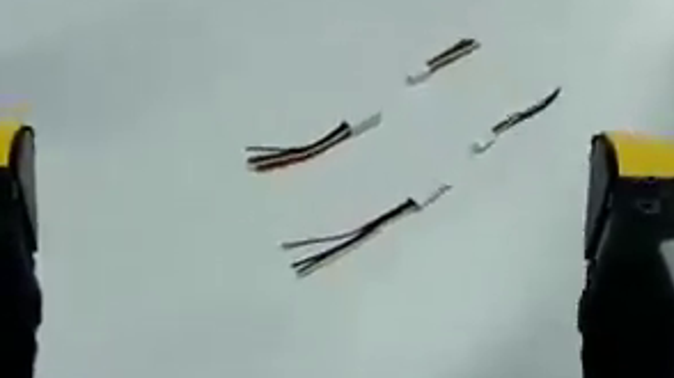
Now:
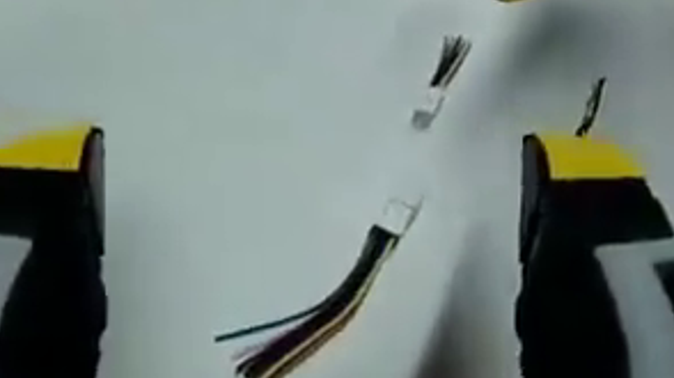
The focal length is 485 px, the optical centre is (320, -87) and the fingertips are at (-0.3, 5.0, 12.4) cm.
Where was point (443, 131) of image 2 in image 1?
[427, 96]
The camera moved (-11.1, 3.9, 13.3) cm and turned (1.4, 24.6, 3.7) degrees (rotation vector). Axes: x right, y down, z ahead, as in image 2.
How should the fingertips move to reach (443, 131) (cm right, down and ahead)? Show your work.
Same point in image 1: (427, 96)
Lens distortion: significant, but it mostly cancels in the depth
Corrected for the turn = (427, 96) rotated by (-1.4, -24.6, -3.7) degrees = (228, 108)
Disparity in x = 228 − 443 = -215 px
Pixels from centre = 228 − 320 = -92 px
Depth = (focal length × move right − pixels from centre × move ahead) / disparity = (485 × (-11.1) − (-92) × 13.3) / (-215) = (-5383.5 − (-1223.6)) / (-215) = -4159.9 / (-215) = 19.3 cm
Right of the camera ≈ 5.4 cm
Down from the camera ≈ 9.6 cm
Offset = (right, down, depth) − fingertips = (5.4, 9.6, 19.3) − (-0.3, 5.0, 12.4) = (5.7, 4.6, 6.9) cm
Between the fingers? no
